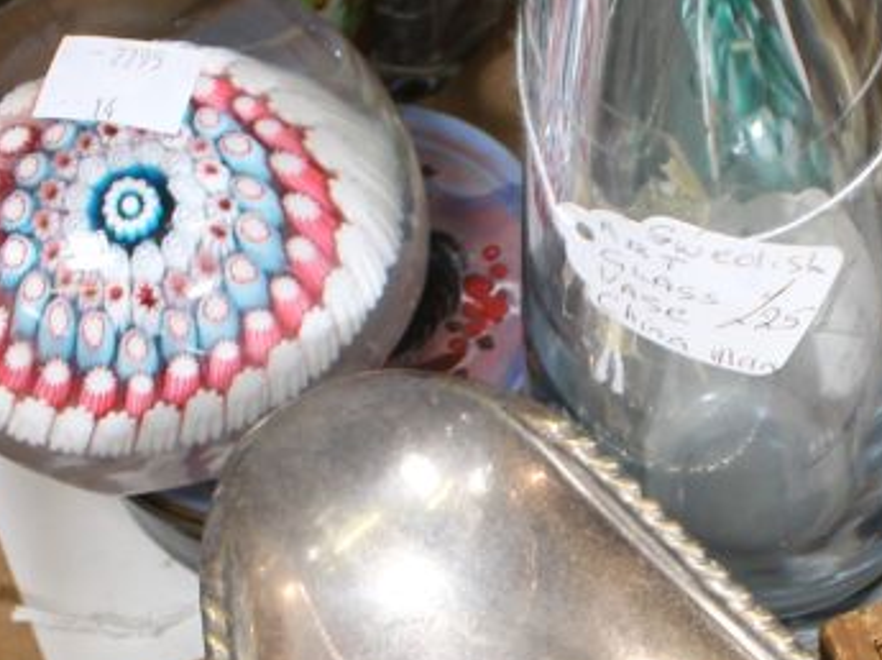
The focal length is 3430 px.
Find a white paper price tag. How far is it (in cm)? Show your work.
Location: (701, 285)
Edges: (561, 244), (819, 315)
Size in the image = sqrt((819 - 561)^2 + (315 - 244)^2) = 268 px
True size ≈ 4.0 cm
Depth = focal length * true size / size in the image = 3430 * 4.0 / 268 = 51.2 cm
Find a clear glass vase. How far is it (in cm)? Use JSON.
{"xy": [727, 29], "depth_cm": 50.0}
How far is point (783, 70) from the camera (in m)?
0.503
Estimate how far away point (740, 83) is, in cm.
50.6
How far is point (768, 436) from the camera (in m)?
0.537
